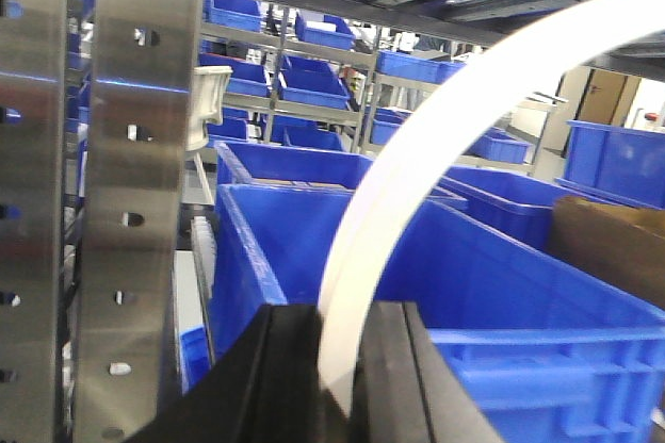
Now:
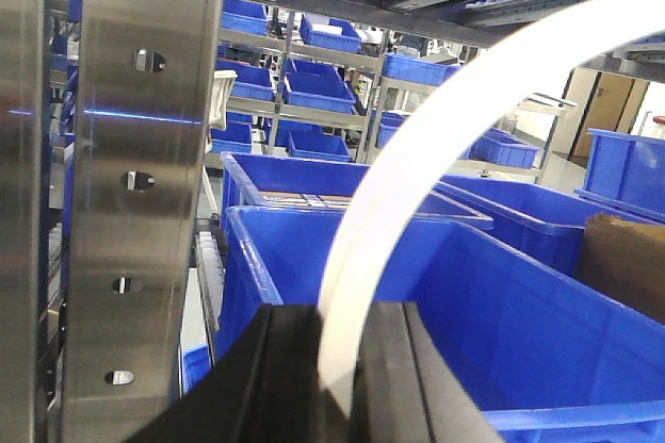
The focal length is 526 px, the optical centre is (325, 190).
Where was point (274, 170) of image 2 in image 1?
[265, 158]
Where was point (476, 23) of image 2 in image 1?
[456, 19]
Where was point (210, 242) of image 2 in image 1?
[205, 225]
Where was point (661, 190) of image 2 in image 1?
[636, 179]
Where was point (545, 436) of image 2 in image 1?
[477, 353]
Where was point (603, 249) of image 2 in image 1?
[568, 226]
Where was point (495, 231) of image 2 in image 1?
[469, 210]
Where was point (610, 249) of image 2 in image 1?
[574, 226]
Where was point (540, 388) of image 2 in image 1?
hidden
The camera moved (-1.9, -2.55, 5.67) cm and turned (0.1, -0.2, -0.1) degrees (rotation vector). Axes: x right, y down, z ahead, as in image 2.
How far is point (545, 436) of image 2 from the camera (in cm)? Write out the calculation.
Same point in image 1: (477, 353)
Lens distortion: small
Without the rotation = (477, 353) rotated by (-0.1, 0.2, 0.1) degrees = (479, 354)
Parallax in y = 354 - 436 = -82 px
Pixels from centre = 354 - 190 = 164 px
Depth = (focal length * move down - pixels from centre * move ahead) / parallax = (526 * (-2.55) - 164 * 5.67) / (-82) = (-1341.3 - 929.88) / (-82) = -2271.18 / (-82) = 27.7 cm
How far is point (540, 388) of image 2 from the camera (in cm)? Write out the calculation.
Same point in image 1: hidden, so can't triangulate
Depth ~ 52.9 cm
